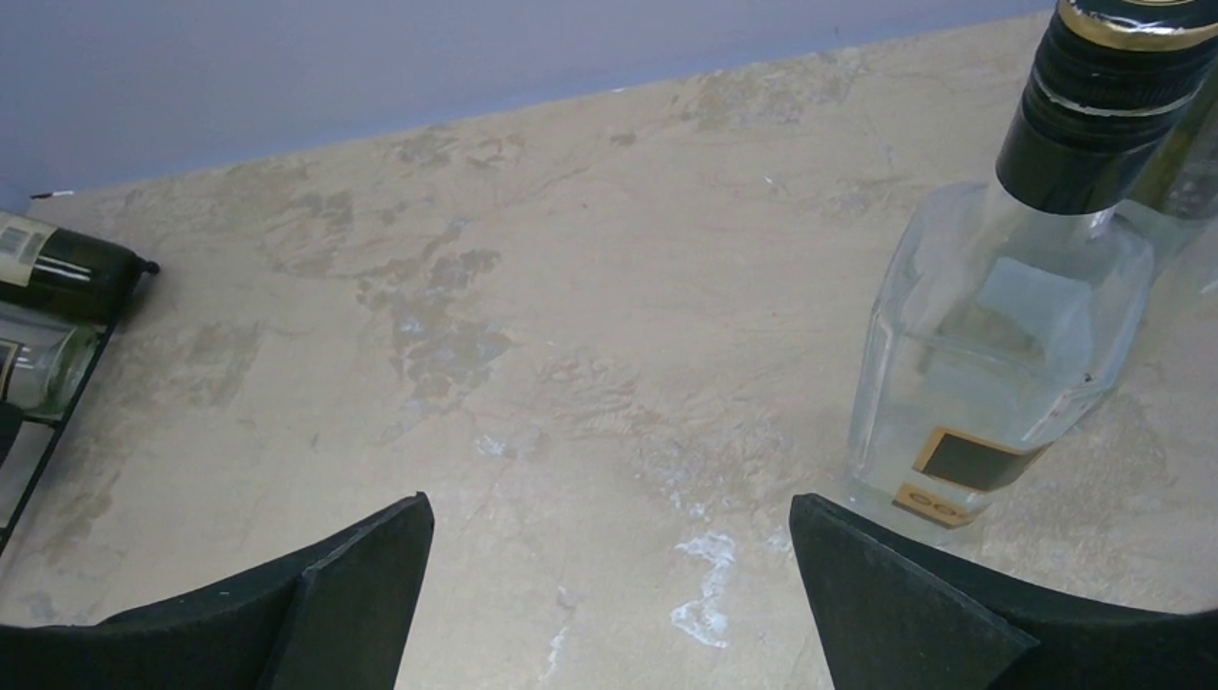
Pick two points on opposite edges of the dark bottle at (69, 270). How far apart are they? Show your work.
Real span ≈ 7.0 cm
Edge pixels: (58, 314), (79, 233)
Span in pixels = √((79 − 58)² + (314 − 233)²) = 84 px
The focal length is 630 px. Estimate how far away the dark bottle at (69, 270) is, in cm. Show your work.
Distance = focal length × real span / span in pixels = 630 × 7.0 / 84 = 52.5 cm
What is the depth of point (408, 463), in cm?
42.4
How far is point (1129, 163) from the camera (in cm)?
13.2
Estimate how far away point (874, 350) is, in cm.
21.1
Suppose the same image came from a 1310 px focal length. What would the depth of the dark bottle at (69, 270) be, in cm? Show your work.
Distance = focal length × real span / span in pixels = 1310 × 7.0 / 84 = 109.2 cm
